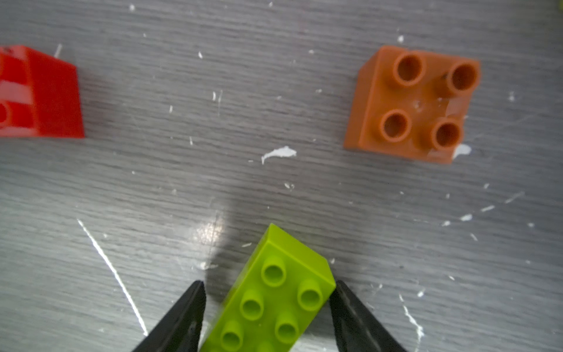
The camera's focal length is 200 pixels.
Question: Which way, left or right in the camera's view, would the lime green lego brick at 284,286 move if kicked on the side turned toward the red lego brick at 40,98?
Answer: right

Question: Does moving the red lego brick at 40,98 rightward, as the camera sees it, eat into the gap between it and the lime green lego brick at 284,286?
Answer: yes

